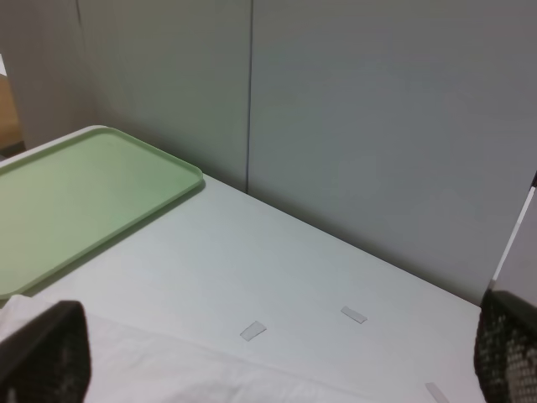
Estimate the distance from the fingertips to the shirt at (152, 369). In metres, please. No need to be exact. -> 0.43 m
